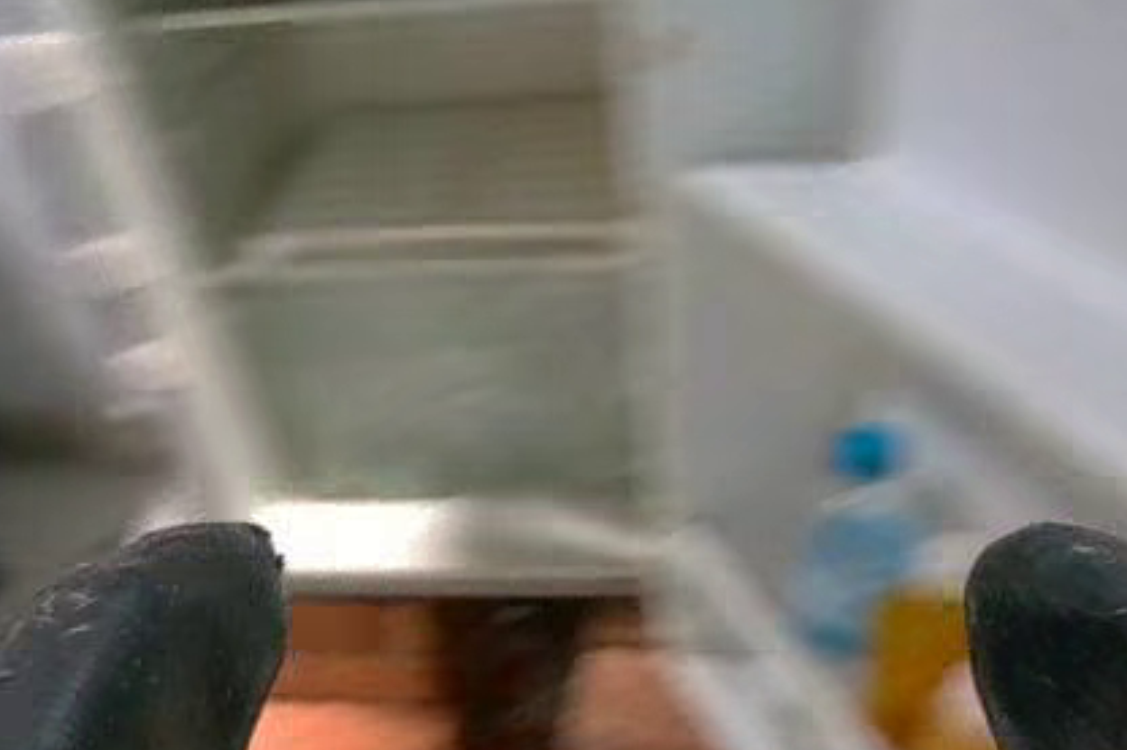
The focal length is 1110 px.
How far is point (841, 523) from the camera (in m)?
0.52
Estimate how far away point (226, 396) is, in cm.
83.7
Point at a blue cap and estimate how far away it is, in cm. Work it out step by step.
Location: (868, 450)
Edge pixels: (830, 452), (903, 452)
Apparent size = 903 - 830 = 73 px
Physical size ≈ 3.2 cm
Distance from the camera = focal length × physical size / apparent size = 1110 × 3.2 / 73 = 48.7 cm
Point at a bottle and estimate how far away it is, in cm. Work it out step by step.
Location: (862, 540)
Edge pixels: (826, 656), (895, 430)
Apparent size = √((895 - 826)² + (656 - 430)²) = 236 px
Physical size ≈ 11.5 cm
Distance from the camera = focal length × physical size / apparent size = 1110 × 11.5 / 236 = 54.1 cm
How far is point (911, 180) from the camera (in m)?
0.45
